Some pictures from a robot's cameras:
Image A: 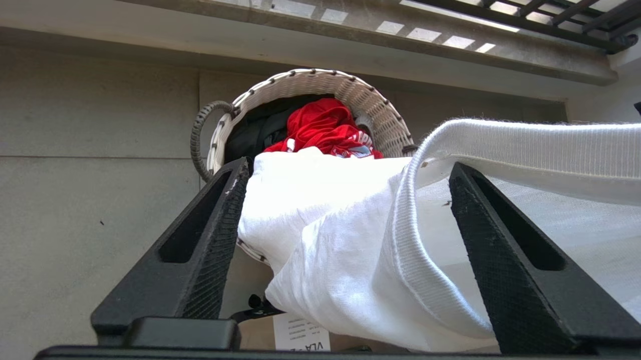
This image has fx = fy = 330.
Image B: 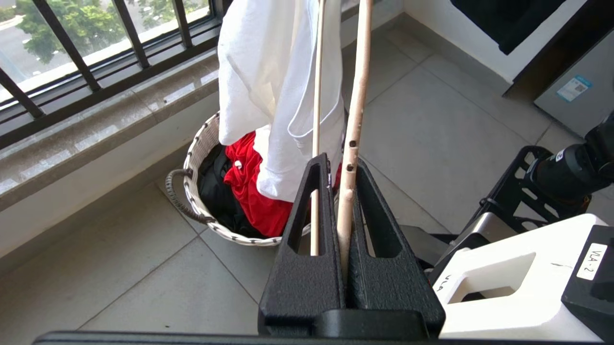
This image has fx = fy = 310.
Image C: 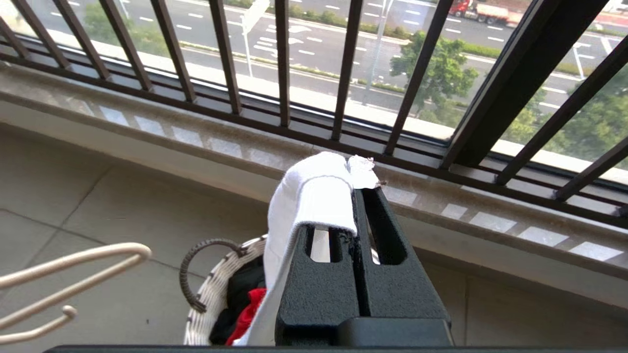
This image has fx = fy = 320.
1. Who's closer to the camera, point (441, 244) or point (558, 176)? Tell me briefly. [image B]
It looks like point (558, 176) is nearer.
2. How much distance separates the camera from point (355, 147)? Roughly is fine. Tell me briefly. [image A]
It's 623mm away.
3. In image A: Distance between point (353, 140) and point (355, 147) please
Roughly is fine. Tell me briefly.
Looks like 14mm.
